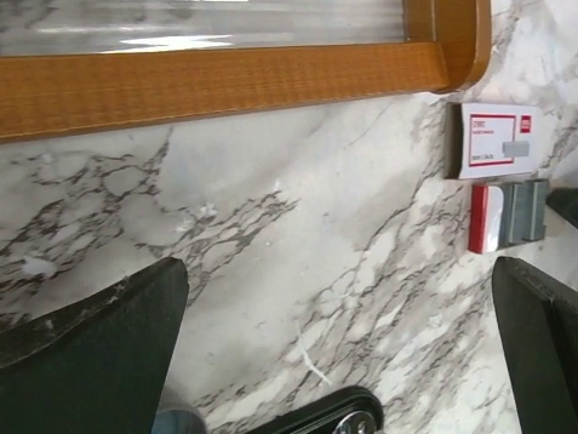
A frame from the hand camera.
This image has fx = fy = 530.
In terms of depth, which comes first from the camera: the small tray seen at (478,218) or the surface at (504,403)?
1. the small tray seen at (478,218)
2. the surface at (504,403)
1. the small tray seen at (478,218)
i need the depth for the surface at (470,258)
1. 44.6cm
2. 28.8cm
2. 28.8cm
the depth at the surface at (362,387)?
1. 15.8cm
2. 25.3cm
2. 25.3cm
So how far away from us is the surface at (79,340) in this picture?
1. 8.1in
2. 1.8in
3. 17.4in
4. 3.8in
4. 3.8in
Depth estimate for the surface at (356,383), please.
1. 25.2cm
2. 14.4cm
1. 25.2cm
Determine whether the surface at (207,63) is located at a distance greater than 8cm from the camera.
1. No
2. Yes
2. Yes
